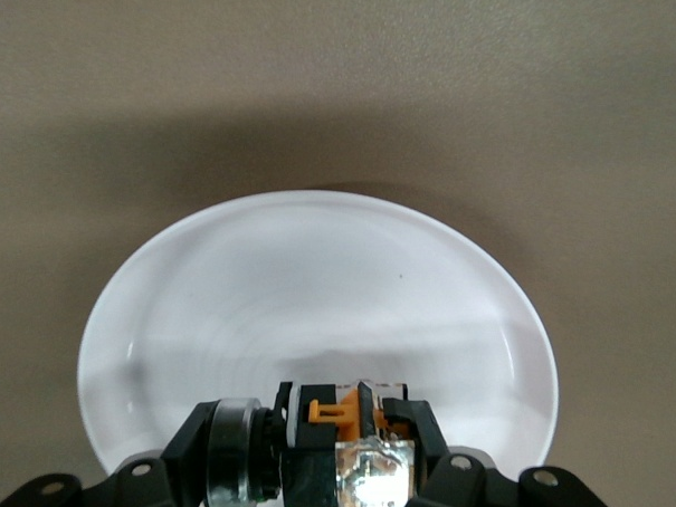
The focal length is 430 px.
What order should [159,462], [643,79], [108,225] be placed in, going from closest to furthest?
[159,462]
[643,79]
[108,225]

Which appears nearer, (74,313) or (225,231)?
(225,231)

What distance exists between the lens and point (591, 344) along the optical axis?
0.17 meters

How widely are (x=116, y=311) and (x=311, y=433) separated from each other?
0.292 feet

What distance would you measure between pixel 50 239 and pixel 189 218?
0.07 meters

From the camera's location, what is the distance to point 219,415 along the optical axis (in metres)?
0.13

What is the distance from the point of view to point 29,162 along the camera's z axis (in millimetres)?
157

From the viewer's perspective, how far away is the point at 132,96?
147 mm

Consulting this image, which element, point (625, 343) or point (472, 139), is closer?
point (472, 139)

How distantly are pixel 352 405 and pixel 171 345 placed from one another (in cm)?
8.3

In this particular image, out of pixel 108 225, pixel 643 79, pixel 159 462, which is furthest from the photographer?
pixel 108 225

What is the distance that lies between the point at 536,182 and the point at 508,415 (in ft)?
0.31

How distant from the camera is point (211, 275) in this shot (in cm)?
16.4

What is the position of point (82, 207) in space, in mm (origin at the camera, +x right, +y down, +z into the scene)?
(-96, -17, 162)

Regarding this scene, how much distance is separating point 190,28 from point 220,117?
0.03m

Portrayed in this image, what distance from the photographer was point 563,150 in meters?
0.15

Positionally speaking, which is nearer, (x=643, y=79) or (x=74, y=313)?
(x=643, y=79)

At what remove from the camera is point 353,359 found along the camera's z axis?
17.5 cm

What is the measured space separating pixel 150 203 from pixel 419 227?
9.9 cm

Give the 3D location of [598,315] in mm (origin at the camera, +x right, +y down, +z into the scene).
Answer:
(103, 25, 169)

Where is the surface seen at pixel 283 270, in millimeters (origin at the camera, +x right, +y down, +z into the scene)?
(-20, 7, 162)

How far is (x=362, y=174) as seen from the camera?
15.4 centimetres

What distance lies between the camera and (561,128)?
14.6 centimetres
